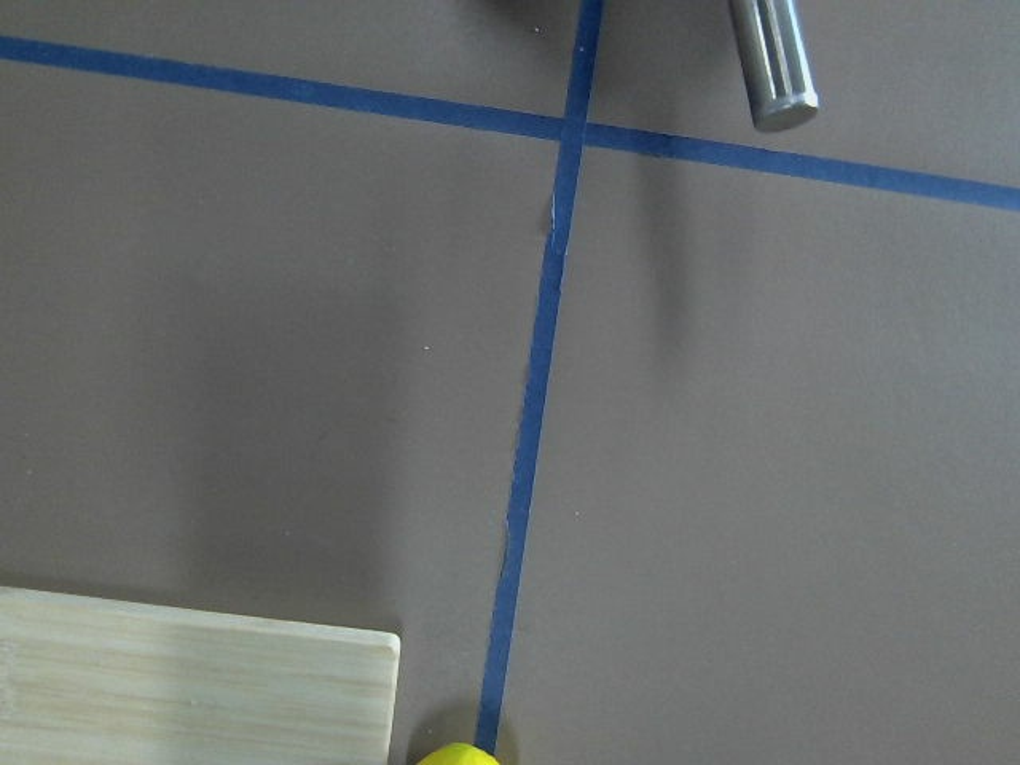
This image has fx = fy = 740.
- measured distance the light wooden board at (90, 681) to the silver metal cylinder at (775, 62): 36.0 centimetres
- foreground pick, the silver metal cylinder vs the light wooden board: the silver metal cylinder
